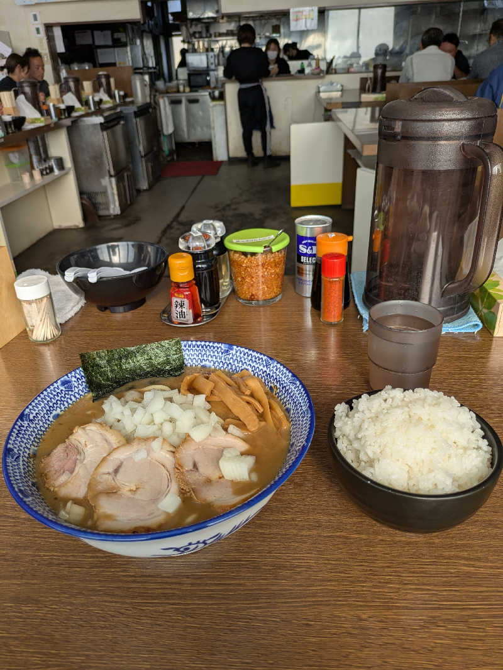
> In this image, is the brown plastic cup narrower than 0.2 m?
yes
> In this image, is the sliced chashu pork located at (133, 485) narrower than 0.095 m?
yes
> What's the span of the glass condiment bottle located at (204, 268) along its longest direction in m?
~0.094 m
